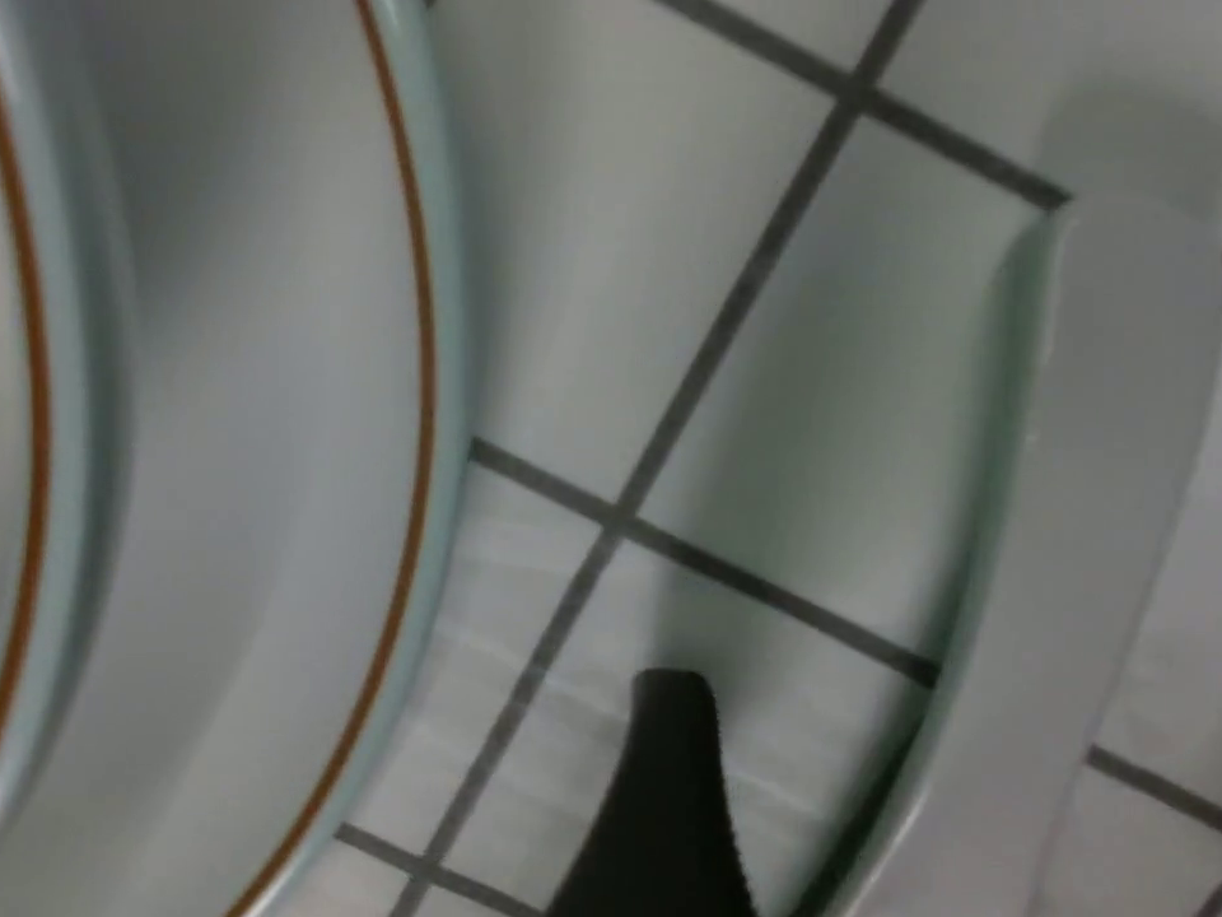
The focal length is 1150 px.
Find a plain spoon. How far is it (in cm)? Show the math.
Position in the image: (1101, 483)
Edge pixels: (977, 553), (1144, 608)
Span in pixels = sqrt((1144 - 977)^2 + (608 - 553)^2) = 176 px
Actual span ≈ 1.7 cm
Depth = focal length * actual span / span in pixels = 1150 * 1.7 / 176 = 11.1 cm
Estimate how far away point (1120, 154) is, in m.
0.10
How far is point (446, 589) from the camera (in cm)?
11.3
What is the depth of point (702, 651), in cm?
11.4
